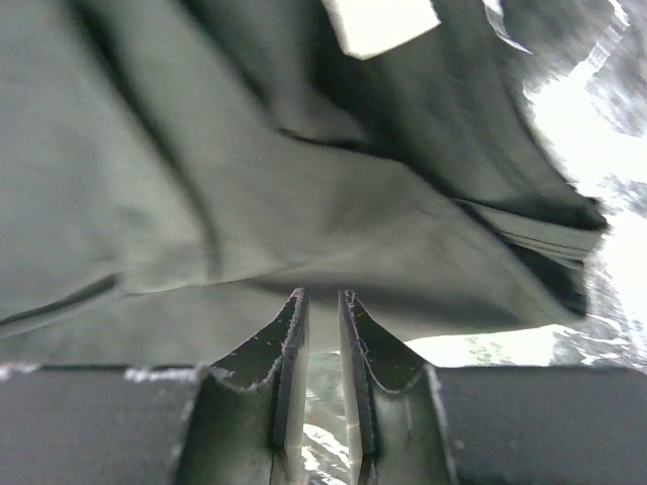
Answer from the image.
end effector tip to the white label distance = 3.6 inches
